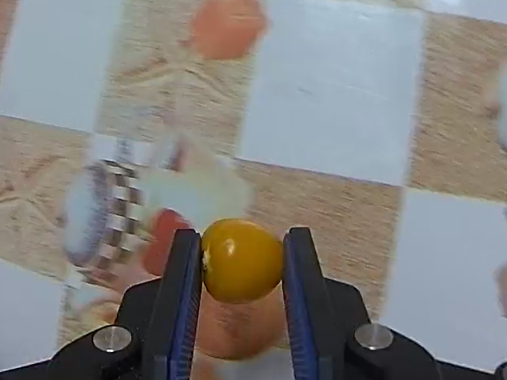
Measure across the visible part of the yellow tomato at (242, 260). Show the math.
Physical size ≈ 2.1 cm
Endpoints: (242, 219), (242, 302)
Size in the image = 302 − 219 = 83 px
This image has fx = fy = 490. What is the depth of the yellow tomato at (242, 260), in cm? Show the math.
Depth = focal length × physical size ÷ size in the image = 490 × 2.1 ÷ 83 = 12.4 cm
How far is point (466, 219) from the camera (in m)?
0.156
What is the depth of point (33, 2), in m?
0.223
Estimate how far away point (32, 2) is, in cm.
22.4
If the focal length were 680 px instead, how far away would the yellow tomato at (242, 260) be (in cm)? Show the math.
Depth = focal length × physical size ÷ size in the image = 680 × 2.1 ÷ 83 = 17.2 cm
